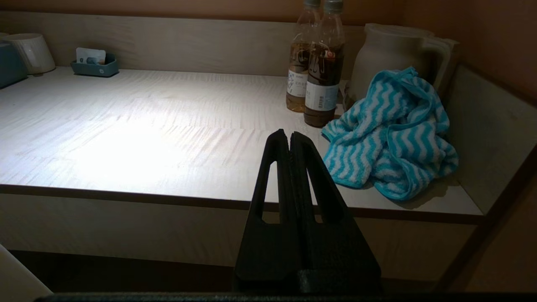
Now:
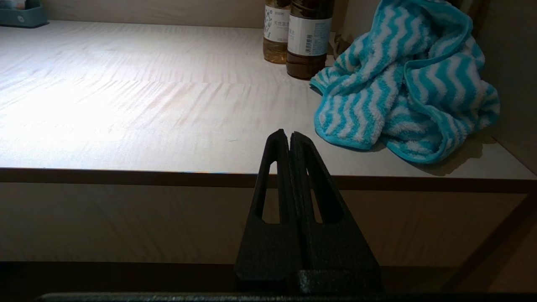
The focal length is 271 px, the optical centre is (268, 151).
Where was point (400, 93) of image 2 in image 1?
[384, 147]
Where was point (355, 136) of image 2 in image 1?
[350, 178]
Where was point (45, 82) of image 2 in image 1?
[128, 127]
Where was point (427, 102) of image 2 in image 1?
[401, 156]
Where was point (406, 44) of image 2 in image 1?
[388, 113]
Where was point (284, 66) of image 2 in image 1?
[302, 114]
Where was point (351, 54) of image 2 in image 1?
[351, 115]
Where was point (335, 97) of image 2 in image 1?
[339, 146]
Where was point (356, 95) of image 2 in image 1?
[353, 146]
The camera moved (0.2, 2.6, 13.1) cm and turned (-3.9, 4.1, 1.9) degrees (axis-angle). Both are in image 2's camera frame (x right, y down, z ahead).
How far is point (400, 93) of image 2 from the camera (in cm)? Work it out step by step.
Same point in image 1: (384, 147)
Lens distortion: small
Corrected for the turn = (384, 147) rotated by (3.9, -4.1, -1.9) degrees = (362, 125)
Shift in x = 362 - 400 = -38 px
Pixels from centre = 362 - 268 = 94 px
Depth = (focal length · move right - pixels from centre · move ahead) / shift = (271 · 0.2 - 94 · 13.1) / (-38) = (54.2 - 1231.4) / (-38) = -1177.2 / (-38) = 31.0 cm
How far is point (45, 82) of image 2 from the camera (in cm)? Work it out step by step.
Same point in image 1: (128, 127)
Lens distortion: small
Corrected for the turn = (128, 127) rotated by (3.9, -4.1, -1.9) degrees = (100, 112)
Shift in x = 100 - 45 = 55 px
Pixels from centre = 100 - 268 = -168 px
Depth = (focal length · move right - pixels from centre · move ahead) / shift = (271 · 0.2 - (-168) · 13.1) / 55 = (54.2 - (-2200.8)) / 55 = 2255 / 55 = 41.0 cm
